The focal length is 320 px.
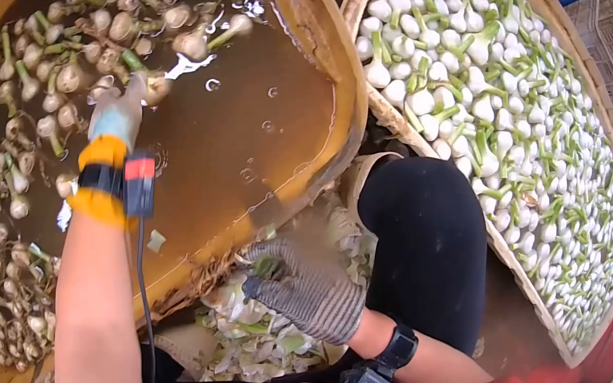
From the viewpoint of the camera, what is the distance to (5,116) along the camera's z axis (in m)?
0.40

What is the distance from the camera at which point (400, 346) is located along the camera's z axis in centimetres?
28.7

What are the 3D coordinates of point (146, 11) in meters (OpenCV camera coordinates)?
(-0.260, -0.305, 0.429)

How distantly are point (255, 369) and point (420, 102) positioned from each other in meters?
0.69

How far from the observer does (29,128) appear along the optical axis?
422 mm

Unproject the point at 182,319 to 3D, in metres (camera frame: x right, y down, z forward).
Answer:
(-0.232, 0.259, 0.564)

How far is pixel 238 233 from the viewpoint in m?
0.47

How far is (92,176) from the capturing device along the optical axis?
289 mm

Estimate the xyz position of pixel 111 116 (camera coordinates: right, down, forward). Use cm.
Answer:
(-23.6, -9.0, 33.2)

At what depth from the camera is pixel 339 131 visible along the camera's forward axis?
1.618 feet

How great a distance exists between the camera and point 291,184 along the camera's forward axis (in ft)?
1.61

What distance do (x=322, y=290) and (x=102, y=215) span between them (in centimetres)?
22.8

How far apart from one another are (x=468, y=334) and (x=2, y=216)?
2.719 feet

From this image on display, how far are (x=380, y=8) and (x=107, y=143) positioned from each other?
1.671 feet

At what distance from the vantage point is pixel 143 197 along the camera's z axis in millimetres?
301

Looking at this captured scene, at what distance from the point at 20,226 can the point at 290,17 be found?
0.63m

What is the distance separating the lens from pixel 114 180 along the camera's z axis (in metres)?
0.30
